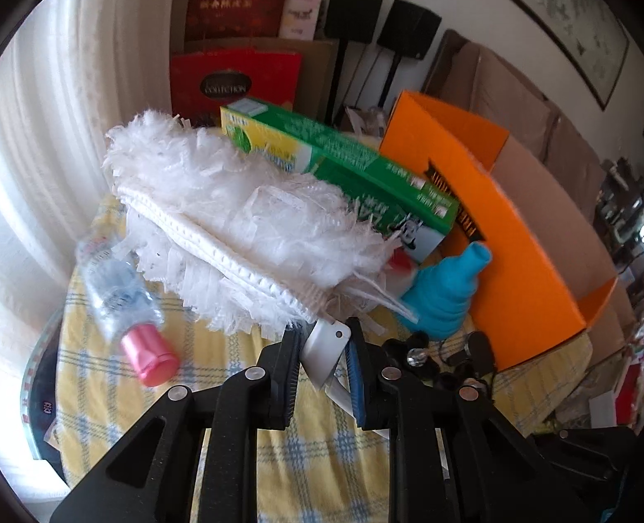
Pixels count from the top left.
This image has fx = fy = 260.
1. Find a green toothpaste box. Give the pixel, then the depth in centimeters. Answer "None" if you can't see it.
345,168, 19.0cm
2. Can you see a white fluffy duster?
Yep
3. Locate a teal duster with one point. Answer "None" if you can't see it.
None
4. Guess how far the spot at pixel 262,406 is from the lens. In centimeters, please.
6.5
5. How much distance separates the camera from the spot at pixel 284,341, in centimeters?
9.1
